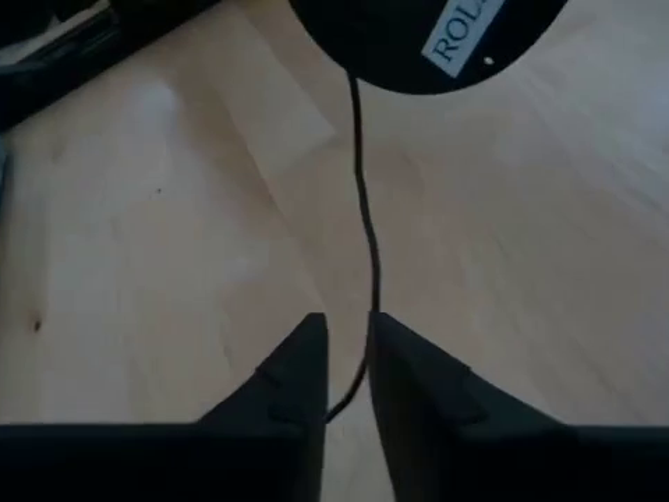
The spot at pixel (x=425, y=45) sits 9.6 cm from the camera.
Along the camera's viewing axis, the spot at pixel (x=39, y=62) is 35.2 cm out.
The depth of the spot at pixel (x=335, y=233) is 18.8 cm.
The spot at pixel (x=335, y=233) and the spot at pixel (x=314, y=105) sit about 9.0 cm from each other.
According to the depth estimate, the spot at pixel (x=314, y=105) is 24.2 cm from the camera.
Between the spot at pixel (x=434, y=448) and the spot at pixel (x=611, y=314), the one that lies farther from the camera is the spot at pixel (x=611, y=314).
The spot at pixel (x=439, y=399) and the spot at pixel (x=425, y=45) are 7.1 cm apart.
